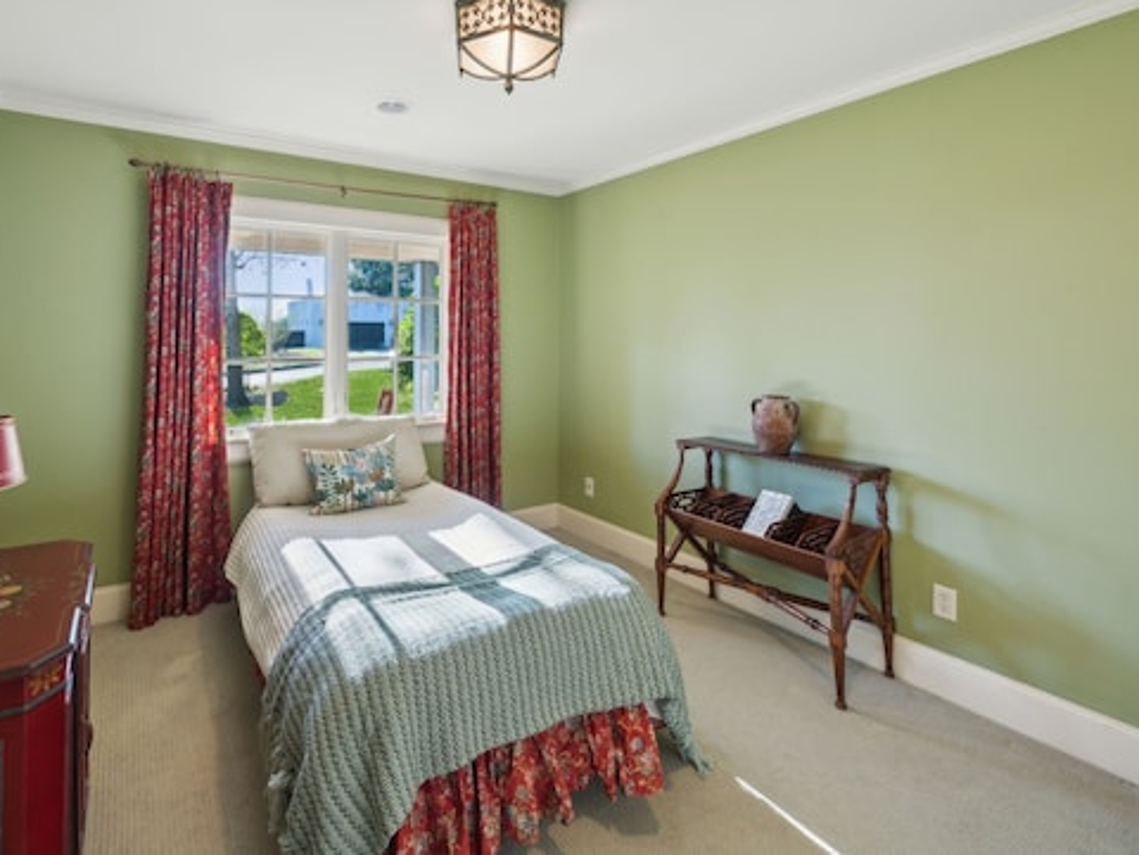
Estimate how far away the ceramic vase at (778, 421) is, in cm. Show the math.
Edge pixels: (775, 394), (775, 455)
Real size: about 27.7 cm
Size in the image = 455 - 394 = 61 px
Focal length: about 610 px
Distance = focal length * real size / size in the image = 610 * 27.7 / 61 = 277.0 cm
